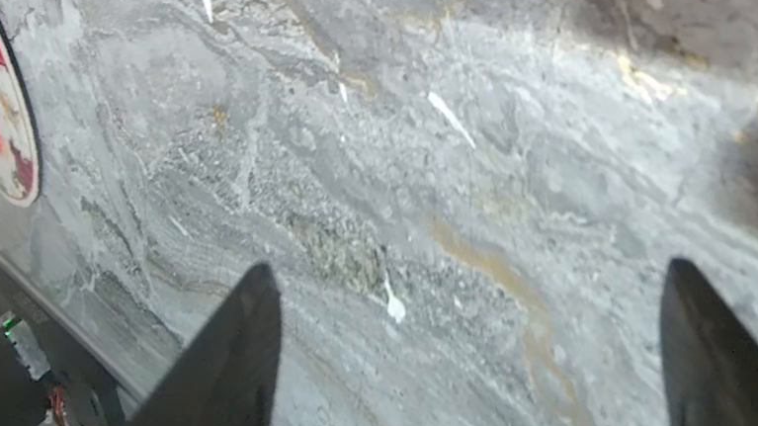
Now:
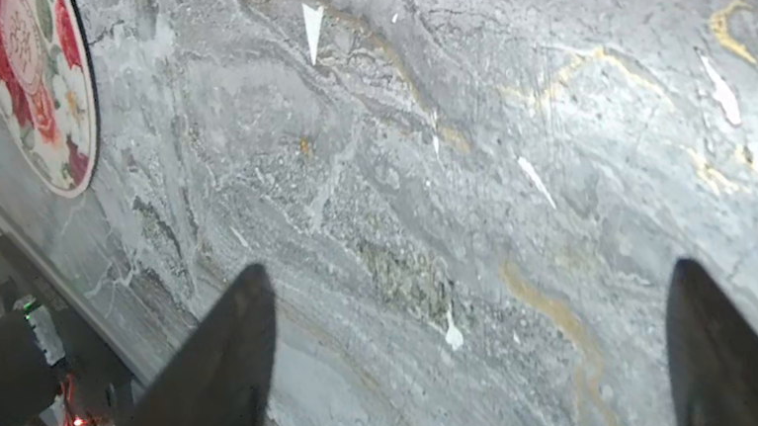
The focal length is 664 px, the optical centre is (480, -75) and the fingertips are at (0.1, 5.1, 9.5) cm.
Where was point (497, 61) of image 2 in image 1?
out of view
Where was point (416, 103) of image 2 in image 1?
[316, 47]
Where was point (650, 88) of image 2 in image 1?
out of view
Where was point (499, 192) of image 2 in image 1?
[414, 137]
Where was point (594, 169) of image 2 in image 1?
[509, 94]
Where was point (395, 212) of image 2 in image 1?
[316, 176]
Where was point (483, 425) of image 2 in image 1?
[439, 402]
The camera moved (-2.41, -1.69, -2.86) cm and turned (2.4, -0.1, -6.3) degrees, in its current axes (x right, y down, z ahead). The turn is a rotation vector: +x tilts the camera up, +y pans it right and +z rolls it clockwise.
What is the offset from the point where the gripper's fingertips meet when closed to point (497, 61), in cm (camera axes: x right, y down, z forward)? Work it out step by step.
Same point in image 1: out of view, so can't triangulate
Depth by eye ≈ 16.5 cm
Right of the camera ≈ 0.4 cm
Down from the camera ≈ 3.2 cm
From the fingertips = (right, down, depth) − fingertips = (0.4, 3.2, 16.5) − (0.1, 5.1, 9.5) = (0.3, -1.9, 7.0) cm
Between the fingers? no
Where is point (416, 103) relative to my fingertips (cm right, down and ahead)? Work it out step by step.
Same point in image 1: (316, 47)
Lens distortion: small
Corrected for the turn = (316, 47) rotated by (-2.4, 0.1, 6.3) degrees = (302, 57)
Parallax in x = 302 − 416 = -114 px
Pixels from centre = 302 − 480 = -178 px
Depth = (focal length × move right − pixels from centre × move ahead) ÷ parallax = (664 × (-2.41) − (-178) × (-2.86)) ÷ (-114) = (-1600.24 − 509.08) ÷ (-114) = -2109.32 ÷ (-114) = 18.5 cm
Right of the camera ≈ -1.8 cm
Down from the camera ≈ 4.6 cm
From the fingertips = (right, down, depth) − fingertips = (-1.8, 4.6, 18.5) − (0.1, 5.1, 9.5) = (-1.9, -0.5, 9.0) cm
Between the fingers? no
